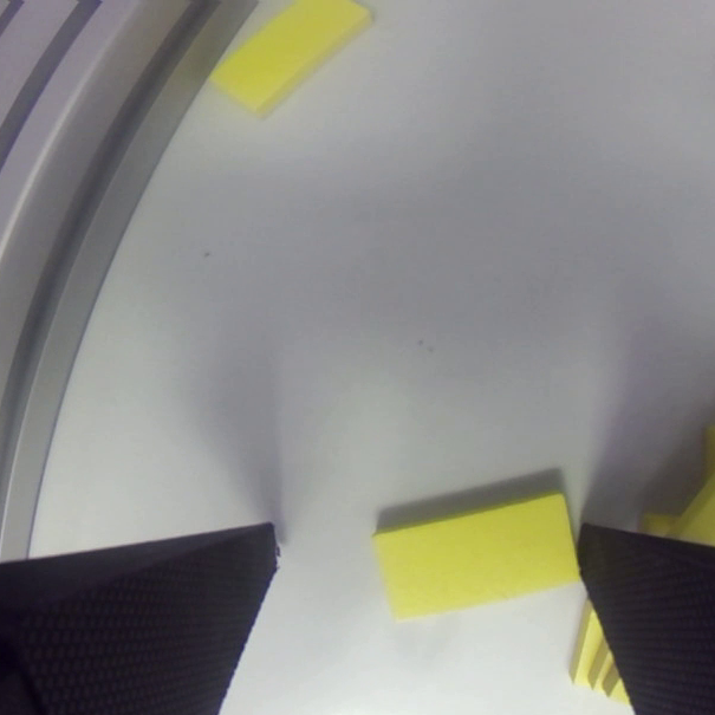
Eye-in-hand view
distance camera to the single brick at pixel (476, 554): 11.2 centimetres
